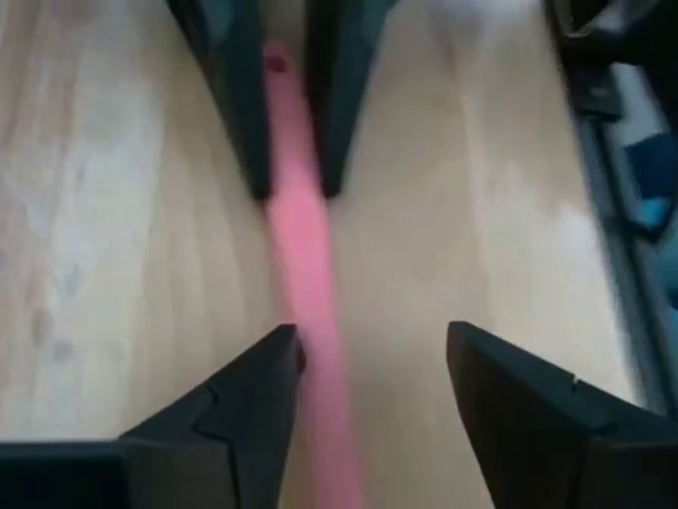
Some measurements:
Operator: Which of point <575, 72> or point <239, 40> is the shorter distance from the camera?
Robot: point <239, 40>
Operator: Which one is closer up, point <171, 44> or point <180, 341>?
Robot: point <180, 341>
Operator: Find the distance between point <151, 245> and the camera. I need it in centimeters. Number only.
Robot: 10.4
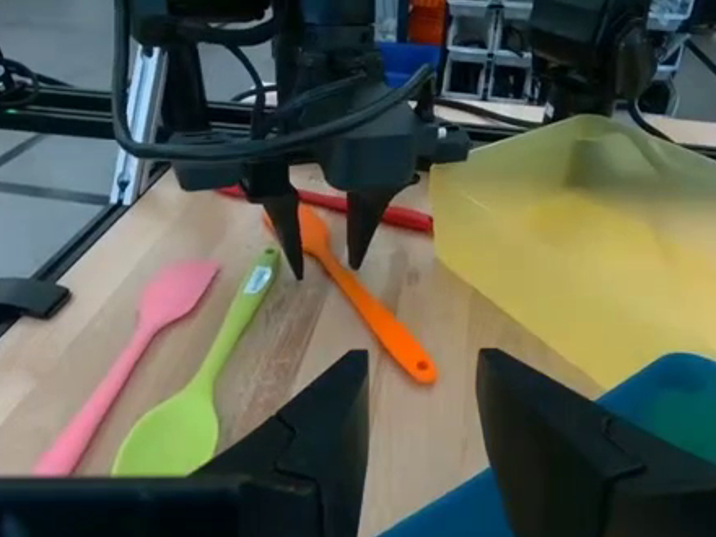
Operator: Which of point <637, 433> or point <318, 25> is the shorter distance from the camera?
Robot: point <637, 433>
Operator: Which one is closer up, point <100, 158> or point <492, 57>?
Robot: point <492, 57>
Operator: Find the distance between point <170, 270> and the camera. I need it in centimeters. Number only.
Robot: 36.8
